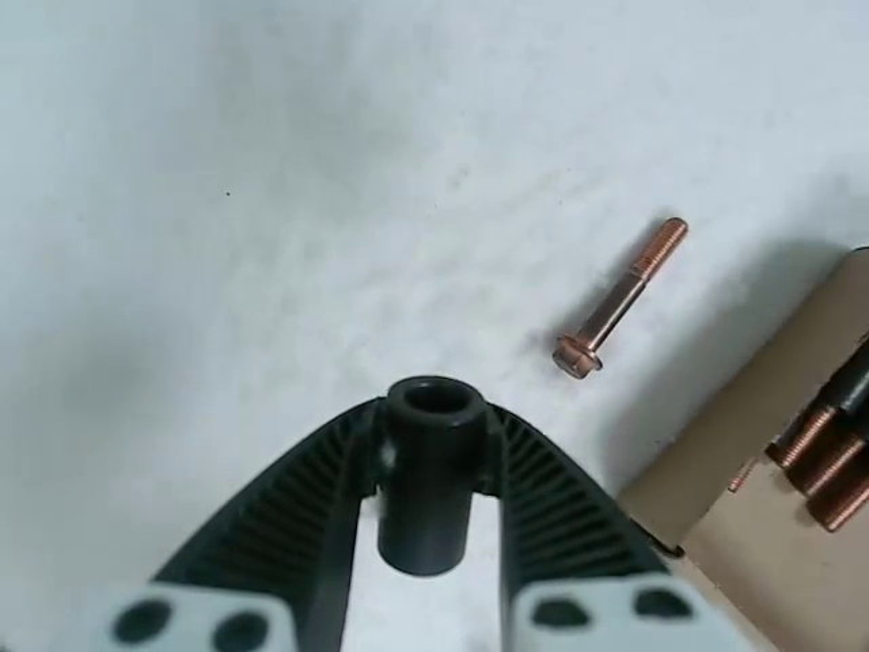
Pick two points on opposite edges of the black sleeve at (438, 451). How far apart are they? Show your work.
Physical span ~ 4.3 cm
Opposite edges: (431, 576), (443, 378)
Span in the image = sqrt((443 - 431)**2 + (576 - 378)**2) = 198 px
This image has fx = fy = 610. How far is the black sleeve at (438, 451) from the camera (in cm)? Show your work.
Distance from the camera = focal length * physical span / span in the image = 610 * 4.3 / 198 = 13.2 cm
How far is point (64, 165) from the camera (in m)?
0.22
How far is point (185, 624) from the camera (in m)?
0.07
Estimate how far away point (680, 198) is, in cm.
24.4
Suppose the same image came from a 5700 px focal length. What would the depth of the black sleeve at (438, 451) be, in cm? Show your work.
Distance from the camera = focal length * physical span / span in the image = 5700 * 4.3 / 198 = 123.8 cm
